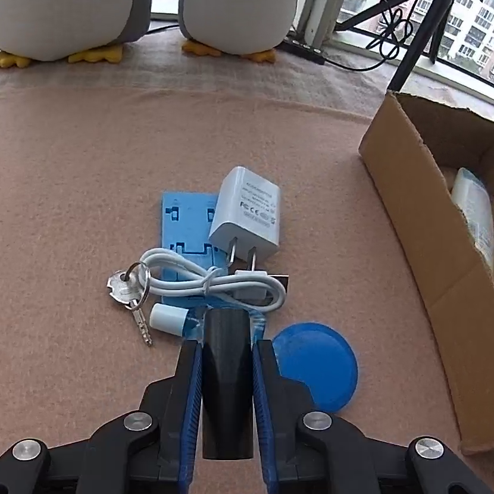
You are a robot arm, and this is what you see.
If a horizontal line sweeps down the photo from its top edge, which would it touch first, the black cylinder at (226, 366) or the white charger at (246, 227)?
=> the white charger
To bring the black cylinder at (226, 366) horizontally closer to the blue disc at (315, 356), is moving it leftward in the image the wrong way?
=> yes
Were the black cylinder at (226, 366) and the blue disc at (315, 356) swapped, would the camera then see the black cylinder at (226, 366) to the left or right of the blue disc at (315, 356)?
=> right
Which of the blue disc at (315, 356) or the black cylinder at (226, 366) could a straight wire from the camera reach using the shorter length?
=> the black cylinder
